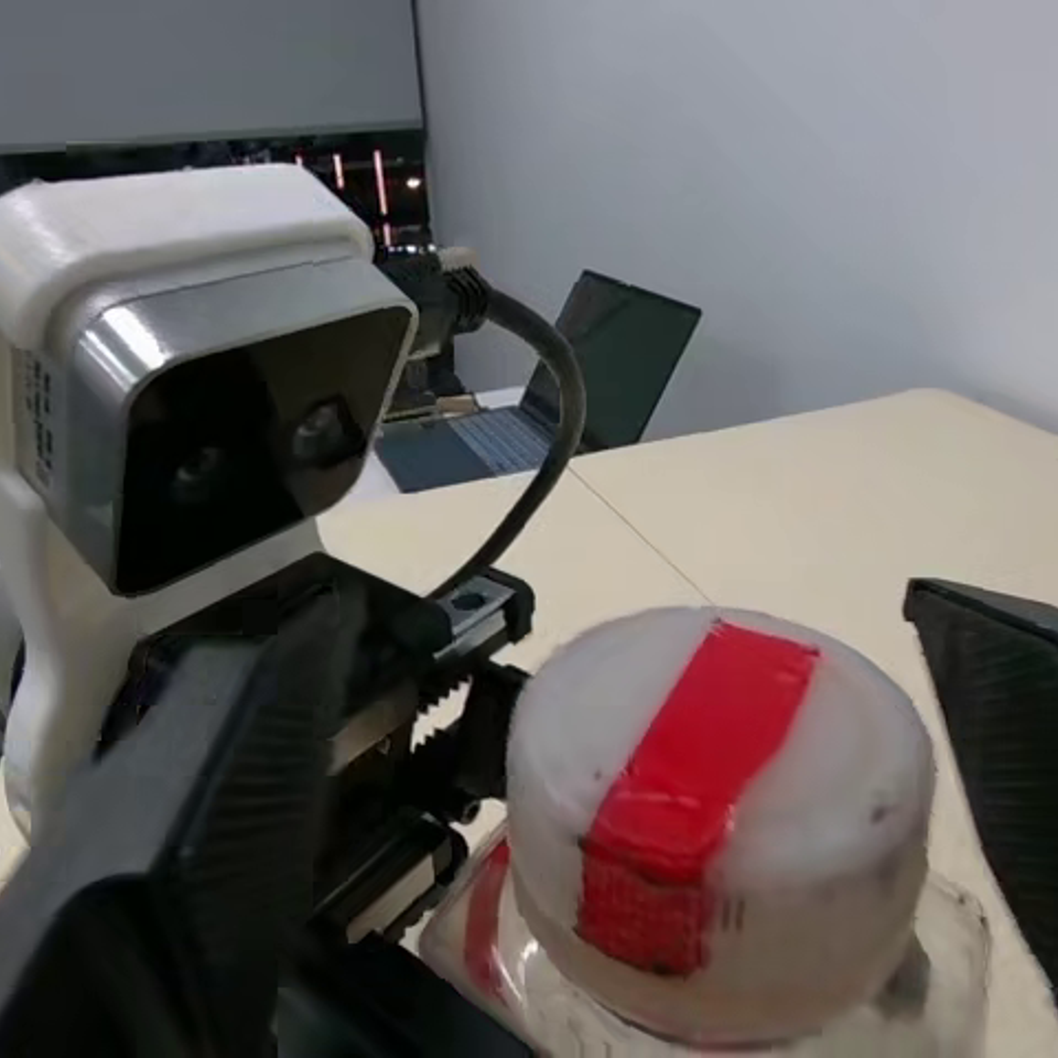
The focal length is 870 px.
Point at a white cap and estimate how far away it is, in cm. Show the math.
Position in the image: (719, 770)
Opposite edges: (510, 825), (926, 825)
Apparent size = 926 − 510 = 416 px
Real size ≈ 3.6 cm
Distance from the camera = focal length × real size ÷ apparent size = 870 × 3.6 ÷ 416 = 7.5 cm
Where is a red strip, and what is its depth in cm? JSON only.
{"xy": [651, 847], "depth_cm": 6.6}
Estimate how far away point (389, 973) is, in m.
0.12
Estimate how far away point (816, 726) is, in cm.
7.7
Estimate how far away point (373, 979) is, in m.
0.12
